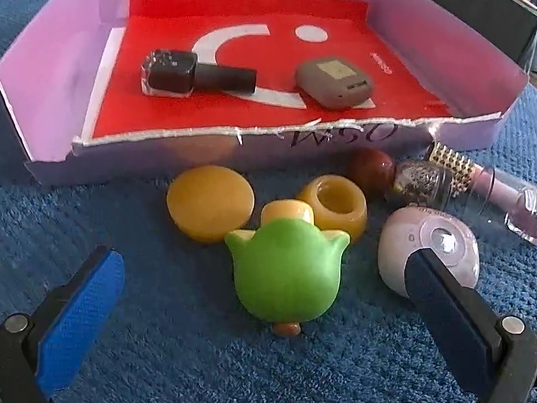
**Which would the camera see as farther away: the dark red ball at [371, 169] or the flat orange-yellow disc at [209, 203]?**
Farther: the dark red ball

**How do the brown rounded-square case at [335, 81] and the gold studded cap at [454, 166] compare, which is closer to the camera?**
The gold studded cap is in front.

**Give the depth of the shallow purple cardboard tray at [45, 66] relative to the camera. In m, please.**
Close to 0.163 m.

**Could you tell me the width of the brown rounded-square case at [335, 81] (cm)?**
About 5.2 cm across.

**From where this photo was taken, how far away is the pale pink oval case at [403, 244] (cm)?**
Depth: 13.4 cm.

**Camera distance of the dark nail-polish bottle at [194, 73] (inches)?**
Roughly 8.6 in.

